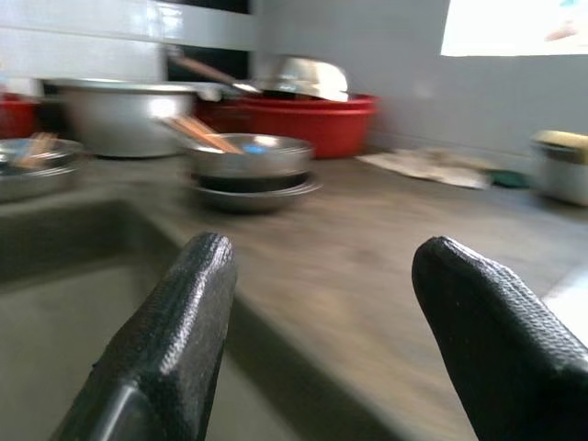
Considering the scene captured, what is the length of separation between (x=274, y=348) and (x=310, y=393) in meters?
0.038

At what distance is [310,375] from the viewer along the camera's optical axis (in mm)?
208

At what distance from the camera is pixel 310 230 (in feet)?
1.259

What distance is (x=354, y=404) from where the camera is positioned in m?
0.185

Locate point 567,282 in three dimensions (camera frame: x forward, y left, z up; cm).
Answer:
(30.5, -22.3, -5.4)

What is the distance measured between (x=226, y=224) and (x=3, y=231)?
9.17 inches

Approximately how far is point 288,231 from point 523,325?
12.49 inches

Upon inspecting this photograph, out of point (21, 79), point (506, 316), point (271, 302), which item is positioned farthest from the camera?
point (21, 79)

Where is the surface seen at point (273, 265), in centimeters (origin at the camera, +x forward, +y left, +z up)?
(31.0, 1.8, -4.0)

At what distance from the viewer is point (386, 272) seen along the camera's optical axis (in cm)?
30.7

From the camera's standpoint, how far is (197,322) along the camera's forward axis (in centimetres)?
6.6

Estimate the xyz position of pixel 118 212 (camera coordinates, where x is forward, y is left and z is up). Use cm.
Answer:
(45.3, 21.6, 0.5)

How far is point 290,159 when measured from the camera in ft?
1.362

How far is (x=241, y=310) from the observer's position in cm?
26.2

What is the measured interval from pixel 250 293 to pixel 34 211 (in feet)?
0.947

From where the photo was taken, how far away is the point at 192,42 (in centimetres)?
99.3

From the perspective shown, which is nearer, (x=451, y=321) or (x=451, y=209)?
(x=451, y=321)

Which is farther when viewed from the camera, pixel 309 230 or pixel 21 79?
pixel 21 79

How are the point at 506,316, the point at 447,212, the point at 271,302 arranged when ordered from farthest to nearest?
the point at 447,212, the point at 271,302, the point at 506,316

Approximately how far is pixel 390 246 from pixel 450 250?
274 millimetres

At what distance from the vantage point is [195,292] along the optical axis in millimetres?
69

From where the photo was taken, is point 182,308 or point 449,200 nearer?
point 182,308

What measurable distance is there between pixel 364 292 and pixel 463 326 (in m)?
0.204
